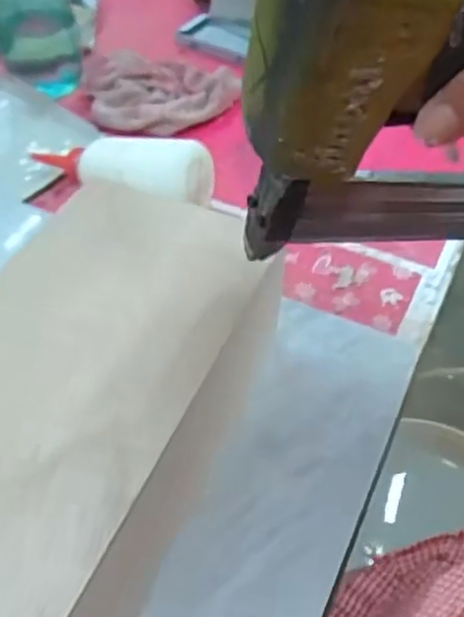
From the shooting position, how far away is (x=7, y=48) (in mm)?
701

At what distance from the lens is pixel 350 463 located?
0.389 meters

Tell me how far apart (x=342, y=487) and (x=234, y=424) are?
0.071 m

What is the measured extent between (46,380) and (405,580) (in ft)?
0.816

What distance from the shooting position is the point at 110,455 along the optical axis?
28.8cm

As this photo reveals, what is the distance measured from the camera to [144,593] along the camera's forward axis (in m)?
0.343

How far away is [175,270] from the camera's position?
14.36 inches

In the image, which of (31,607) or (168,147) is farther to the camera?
(168,147)

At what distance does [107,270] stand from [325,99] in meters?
0.165

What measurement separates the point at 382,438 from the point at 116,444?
0.173 meters

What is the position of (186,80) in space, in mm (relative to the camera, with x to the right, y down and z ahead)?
(-46, -229, 682)

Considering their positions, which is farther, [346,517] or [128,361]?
[346,517]

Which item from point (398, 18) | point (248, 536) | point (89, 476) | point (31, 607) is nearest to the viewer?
point (398, 18)

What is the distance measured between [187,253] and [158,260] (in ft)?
0.052

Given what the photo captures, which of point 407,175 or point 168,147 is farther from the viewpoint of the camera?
point 168,147

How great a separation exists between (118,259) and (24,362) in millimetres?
77

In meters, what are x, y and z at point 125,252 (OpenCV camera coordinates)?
(-0.056, -0.030, 0.370)

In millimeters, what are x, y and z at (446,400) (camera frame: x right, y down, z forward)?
(389, 167, 1229)

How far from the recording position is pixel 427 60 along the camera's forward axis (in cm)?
24.1

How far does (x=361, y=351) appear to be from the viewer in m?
0.442

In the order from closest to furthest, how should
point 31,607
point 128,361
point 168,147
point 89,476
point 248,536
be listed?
point 31,607, point 89,476, point 128,361, point 248,536, point 168,147

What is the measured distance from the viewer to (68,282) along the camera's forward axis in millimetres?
359

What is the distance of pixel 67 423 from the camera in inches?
11.73
